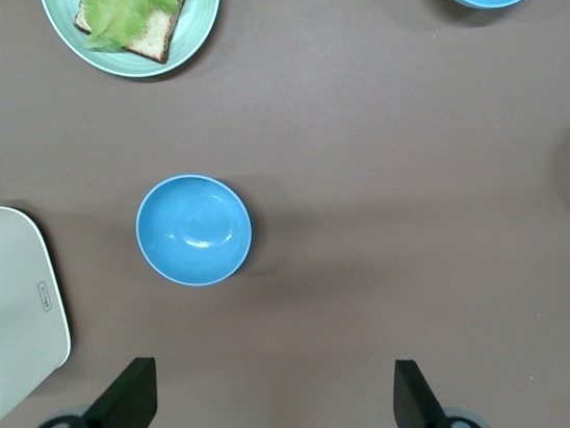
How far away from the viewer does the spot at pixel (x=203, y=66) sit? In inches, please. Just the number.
19.1
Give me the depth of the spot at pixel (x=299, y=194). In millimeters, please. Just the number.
513
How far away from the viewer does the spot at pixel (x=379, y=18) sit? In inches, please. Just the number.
18.3
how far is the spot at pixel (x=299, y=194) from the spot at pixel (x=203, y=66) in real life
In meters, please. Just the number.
0.192
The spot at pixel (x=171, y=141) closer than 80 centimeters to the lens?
Yes.
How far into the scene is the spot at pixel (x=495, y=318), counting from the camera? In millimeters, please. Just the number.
538
